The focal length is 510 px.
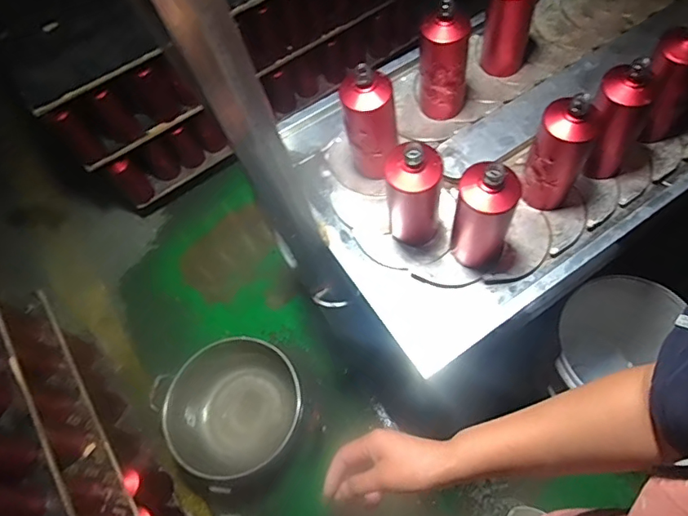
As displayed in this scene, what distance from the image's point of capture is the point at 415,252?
0.806 m

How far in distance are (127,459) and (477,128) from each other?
1068 millimetres

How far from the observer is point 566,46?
3.211ft

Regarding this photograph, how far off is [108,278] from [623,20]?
1565 mm

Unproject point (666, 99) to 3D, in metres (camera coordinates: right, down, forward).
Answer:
(0.520, -0.256, 0.776)

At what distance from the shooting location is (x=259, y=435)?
132.7 cm

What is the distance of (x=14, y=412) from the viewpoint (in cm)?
92.4

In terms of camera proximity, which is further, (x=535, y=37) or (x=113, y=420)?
(x=113, y=420)

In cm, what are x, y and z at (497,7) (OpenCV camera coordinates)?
(26.2, -42.7, 84.4)

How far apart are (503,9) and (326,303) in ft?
1.967

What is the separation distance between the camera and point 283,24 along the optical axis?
1.520m

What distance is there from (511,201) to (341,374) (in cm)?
97.5

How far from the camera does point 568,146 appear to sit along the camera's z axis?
0.668 metres

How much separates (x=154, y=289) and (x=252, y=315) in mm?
336

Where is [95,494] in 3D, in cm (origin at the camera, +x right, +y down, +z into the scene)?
(-48.4, 46.4, 103.7)

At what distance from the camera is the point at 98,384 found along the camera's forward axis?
1.345m

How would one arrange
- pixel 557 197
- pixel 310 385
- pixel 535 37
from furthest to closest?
1. pixel 310 385
2. pixel 535 37
3. pixel 557 197

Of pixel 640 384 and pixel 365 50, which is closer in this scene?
pixel 640 384

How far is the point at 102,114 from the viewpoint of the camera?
1422 mm

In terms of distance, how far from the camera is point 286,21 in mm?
1520

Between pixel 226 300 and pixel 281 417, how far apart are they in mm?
401

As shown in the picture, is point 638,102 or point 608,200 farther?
point 608,200

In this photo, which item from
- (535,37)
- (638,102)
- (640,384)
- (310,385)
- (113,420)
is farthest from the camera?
(310,385)
